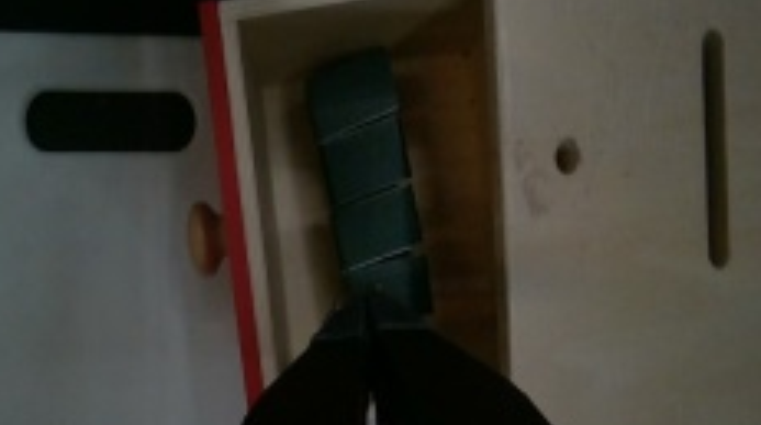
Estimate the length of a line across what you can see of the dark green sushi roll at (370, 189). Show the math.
Real size ≈ 3.6 cm
Endpoints: (329, 198), (410, 182)
Size in pixels = sqrt((410 - 329)^2 + (198 - 182)^2) = 83 px
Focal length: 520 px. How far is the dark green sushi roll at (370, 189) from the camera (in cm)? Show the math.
Distance from the camera = focal length * real size / size in pixels = 520 * 3.6 / 83 = 22.6 cm
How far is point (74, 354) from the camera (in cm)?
25.1
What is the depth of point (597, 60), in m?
0.18
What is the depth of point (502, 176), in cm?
17.3
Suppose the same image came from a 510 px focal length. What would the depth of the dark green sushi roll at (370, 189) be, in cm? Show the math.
Distance from the camera = focal length * real size / size in pixels = 510 * 3.6 / 83 = 22.1 cm
